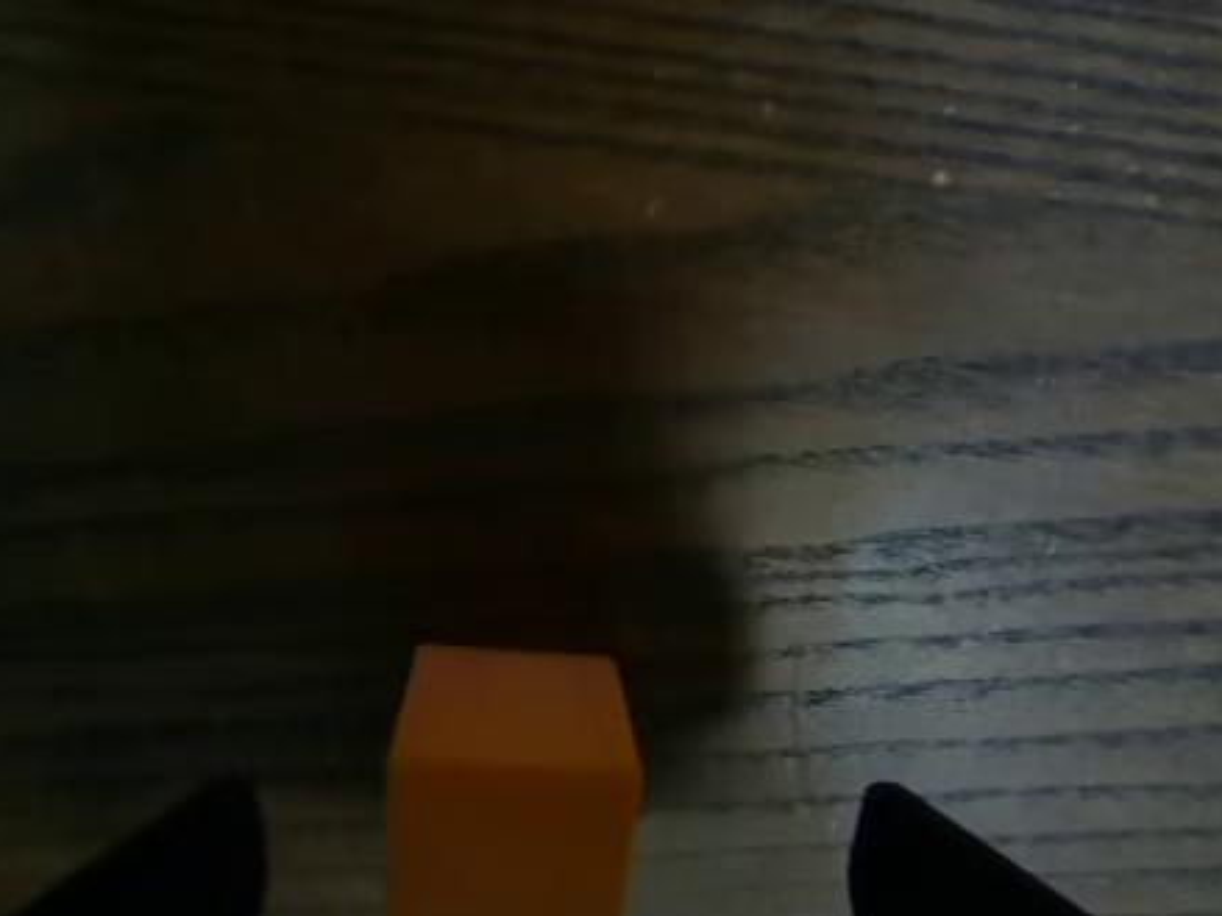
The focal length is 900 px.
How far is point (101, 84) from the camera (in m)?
0.10
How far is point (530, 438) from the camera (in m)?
0.11
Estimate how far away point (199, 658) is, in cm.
11.4
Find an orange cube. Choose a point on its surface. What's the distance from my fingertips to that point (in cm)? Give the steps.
Where the fingertips would meet: pixel (549, 836), depth ~ 9.7 cm
Orange cube: pixel (513, 808), depth ~ 8.9 cm
Forward = object depth - fingertip depth = 8.9 - 9.7 = -0.8 cm
Right of the fingertips ~ -0.4 cm
Down from the fingertips ~ -0.6 cm
Straight-line distance = sqrt(forward**2 + right**2 + down**2) = sqrt((-0.8)**2 + (-0.4)**2 + (-0.6)**2) = 1.1 cm
